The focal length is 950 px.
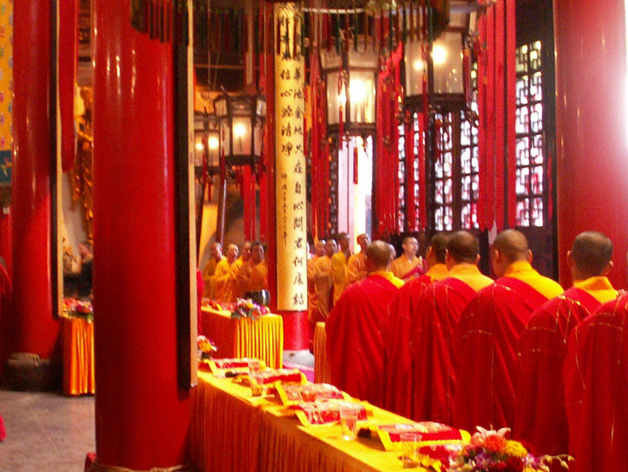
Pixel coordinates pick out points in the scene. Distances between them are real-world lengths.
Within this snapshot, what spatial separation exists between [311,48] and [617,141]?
2903 millimetres

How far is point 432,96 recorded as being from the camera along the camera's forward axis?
590 centimetres

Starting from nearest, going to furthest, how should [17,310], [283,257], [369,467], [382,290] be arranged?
1. [369,467]
2. [382,290]
3. [17,310]
4. [283,257]

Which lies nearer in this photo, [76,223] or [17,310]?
[17,310]

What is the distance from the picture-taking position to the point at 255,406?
365cm

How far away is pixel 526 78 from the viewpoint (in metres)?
10.4

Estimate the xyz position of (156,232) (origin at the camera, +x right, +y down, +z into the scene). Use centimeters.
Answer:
(-73, -2, 438)

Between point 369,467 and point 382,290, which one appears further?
point 382,290

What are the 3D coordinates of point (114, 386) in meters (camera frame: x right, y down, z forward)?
(-0.92, 0.70, 4.33)

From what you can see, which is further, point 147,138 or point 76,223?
point 76,223

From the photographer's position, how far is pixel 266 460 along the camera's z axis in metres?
3.54

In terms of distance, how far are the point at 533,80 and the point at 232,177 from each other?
3.57 m

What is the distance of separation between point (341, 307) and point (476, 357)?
1.42 m

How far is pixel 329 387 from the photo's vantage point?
12.4ft

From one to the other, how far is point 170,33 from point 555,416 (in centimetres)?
219

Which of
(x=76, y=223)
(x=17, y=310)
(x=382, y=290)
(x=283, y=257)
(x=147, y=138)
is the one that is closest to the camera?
(x=147, y=138)

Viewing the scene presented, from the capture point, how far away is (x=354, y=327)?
5852 mm

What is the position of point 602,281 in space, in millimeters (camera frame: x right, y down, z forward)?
(1184, 187, 3990)

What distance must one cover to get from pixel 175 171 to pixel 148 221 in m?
0.28

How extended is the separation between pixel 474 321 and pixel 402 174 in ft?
25.7

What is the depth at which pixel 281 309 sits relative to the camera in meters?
11.0

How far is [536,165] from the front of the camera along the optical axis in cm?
1017

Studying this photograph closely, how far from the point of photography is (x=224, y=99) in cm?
824
